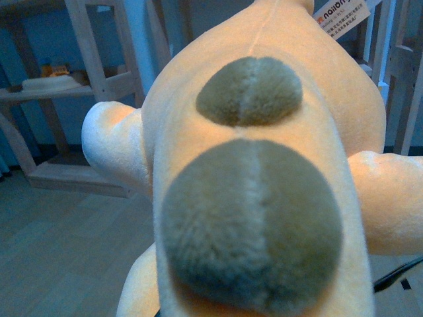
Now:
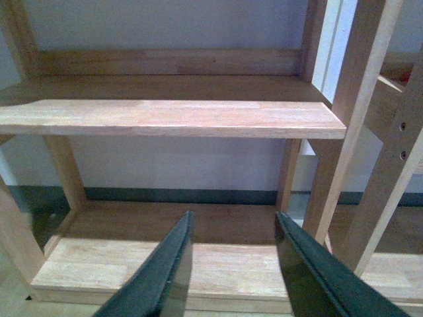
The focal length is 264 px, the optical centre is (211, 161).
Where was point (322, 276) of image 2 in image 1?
on the gripper
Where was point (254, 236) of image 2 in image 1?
hidden
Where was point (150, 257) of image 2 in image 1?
on the gripper
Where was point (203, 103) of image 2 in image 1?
hidden
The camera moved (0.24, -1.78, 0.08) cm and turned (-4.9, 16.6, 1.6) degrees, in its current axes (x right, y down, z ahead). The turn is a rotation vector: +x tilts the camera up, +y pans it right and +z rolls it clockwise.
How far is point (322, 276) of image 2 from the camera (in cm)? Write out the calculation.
In image 1: it moves with the camera, so can't triangulate
Depth ≈ 6.7 cm
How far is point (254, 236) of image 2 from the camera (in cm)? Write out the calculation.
In image 1: hidden, so can't triangulate
Depth ≈ 72.1 cm
